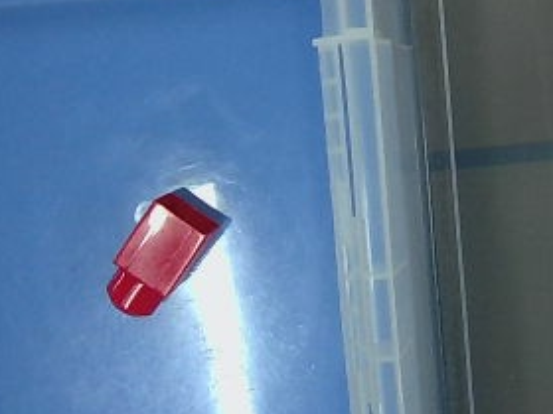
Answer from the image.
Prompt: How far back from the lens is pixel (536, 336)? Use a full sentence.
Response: From the lens, pixel (536, 336) is about 18.1 inches away.

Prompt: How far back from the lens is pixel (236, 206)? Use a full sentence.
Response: From the lens, pixel (236, 206) is about 18.7 inches away.

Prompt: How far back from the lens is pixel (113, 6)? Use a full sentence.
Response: From the lens, pixel (113, 6) is about 18.5 inches away.

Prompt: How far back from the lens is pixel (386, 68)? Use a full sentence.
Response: From the lens, pixel (386, 68) is about 11.8 inches away.

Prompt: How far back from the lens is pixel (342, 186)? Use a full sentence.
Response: From the lens, pixel (342, 186) is about 11.8 inches away.

